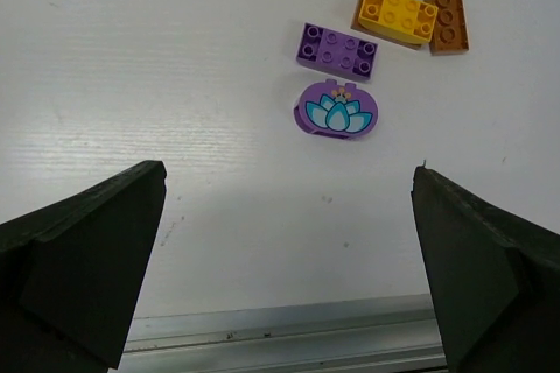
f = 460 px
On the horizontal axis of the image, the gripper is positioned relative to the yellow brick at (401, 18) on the left.
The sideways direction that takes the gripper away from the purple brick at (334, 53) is left.
